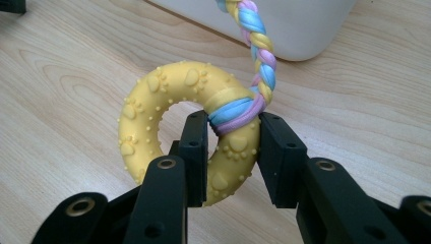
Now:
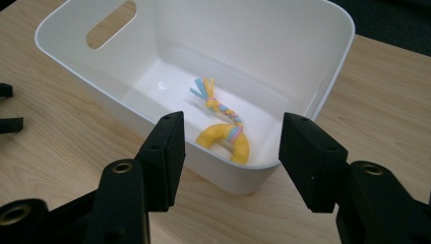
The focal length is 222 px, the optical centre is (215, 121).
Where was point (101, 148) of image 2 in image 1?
[118, 29]
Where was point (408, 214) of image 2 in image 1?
on the gripper
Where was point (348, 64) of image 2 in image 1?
out of view
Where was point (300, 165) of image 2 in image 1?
on the gripper
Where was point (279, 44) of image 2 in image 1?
out of view
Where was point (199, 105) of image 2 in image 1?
out of view
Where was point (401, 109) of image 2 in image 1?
out of view
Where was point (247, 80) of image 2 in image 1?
out of view
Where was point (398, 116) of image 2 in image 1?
out of view
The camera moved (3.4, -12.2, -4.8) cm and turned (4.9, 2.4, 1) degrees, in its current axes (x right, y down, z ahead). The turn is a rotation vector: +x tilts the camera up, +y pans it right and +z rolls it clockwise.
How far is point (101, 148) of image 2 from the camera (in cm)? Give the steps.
Same point in image 1: (118, 29)
Lens distortion: small
With the camera's turn undone = (118, 29) rotated by (-4.9, -2.4, -1) degrees = (109, 51)
Disparity in y = 51 - 148 = -97 px
Pixels from centre = 51 - 121 = -70 px
Depth = (focal length * move down - pixels from centre * move ahead) / disparity = (222 * (-12.2) - (-70) * (-4.8)) / (-97) = (-2708.4 - 336) / (-97) = -3044.4 / (-97) = 31.4 cm
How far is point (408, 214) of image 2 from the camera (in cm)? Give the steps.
Same point in image 1: it moves with the camera, so can't triangulate
Depth by eye ~ 5.2 cm
